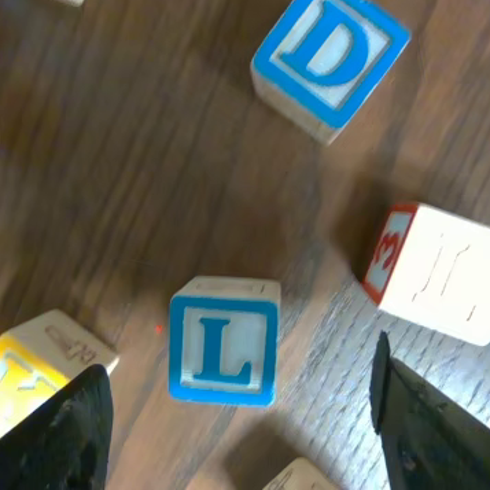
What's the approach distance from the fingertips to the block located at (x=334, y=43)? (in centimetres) 5.2 cm.
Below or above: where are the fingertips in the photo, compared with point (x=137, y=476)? In the photo, the fingertips are above point (x=137, y=476).
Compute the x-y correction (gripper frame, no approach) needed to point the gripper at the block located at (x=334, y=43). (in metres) Go 0.024 m right and 0.070 m up.
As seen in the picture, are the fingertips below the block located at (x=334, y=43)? Yes.
